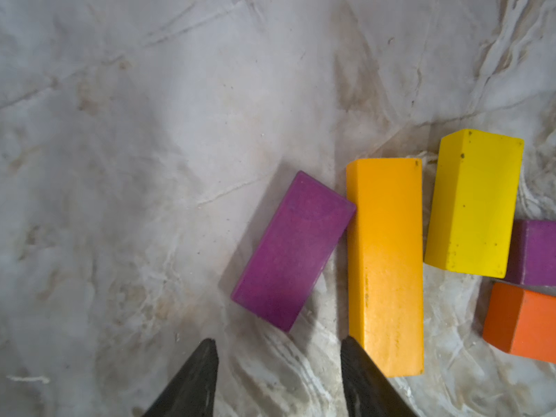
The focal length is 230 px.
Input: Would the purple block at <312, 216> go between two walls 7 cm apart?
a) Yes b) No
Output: a
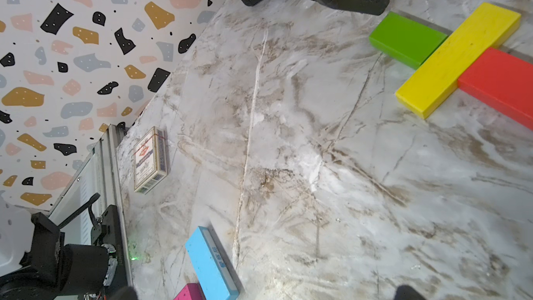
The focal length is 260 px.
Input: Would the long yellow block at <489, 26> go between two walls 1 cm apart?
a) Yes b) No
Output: b
